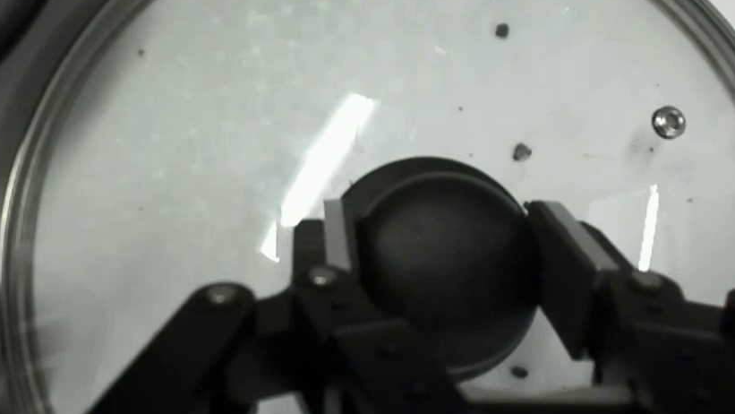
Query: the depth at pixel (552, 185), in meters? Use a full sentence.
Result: The depth of pixel (552, 185) is 0.216m.
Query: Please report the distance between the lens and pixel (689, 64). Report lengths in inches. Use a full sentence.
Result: Along the camera's viewing axis, pixel (689, 64) is 8.7in out.
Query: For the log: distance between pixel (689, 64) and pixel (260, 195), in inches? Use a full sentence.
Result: A straight line from pixel (689, 64) to pixel (260, 195) would be 5.8in long.
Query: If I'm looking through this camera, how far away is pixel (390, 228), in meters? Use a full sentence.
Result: The range from the camera to pixel (390, 228) is 0.158m.
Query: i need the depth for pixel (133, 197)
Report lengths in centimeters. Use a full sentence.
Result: Pixel (133, 197) is at a depth of 20.4cm.
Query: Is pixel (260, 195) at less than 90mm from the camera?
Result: No
